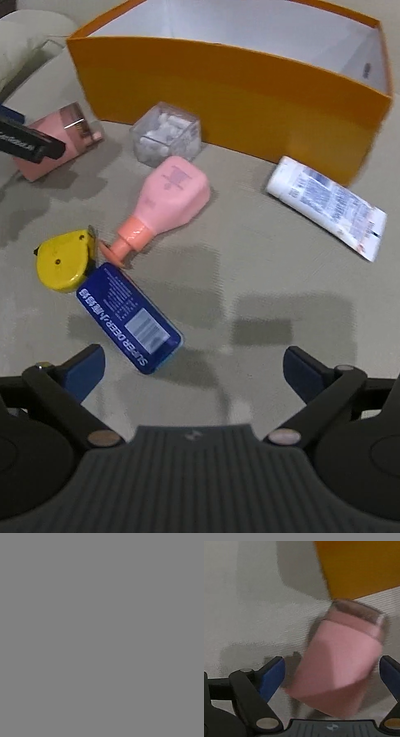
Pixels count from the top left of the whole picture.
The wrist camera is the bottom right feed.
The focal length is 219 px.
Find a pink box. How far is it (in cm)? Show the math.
Position in the image: (339, 661)
Edges: (315, 709), (364, 605)
Apparent span = √((364 − 315)² + (709 − 605)²) = 115 px
True span ≈ 7.6 cm
Distance from the camera = focal length × true span ÷ apparent span = 219 × 7.6 ÷ 115 = 14.5 cm
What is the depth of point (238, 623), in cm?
23.8
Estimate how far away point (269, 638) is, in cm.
22.2
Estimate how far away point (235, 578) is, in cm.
27.1
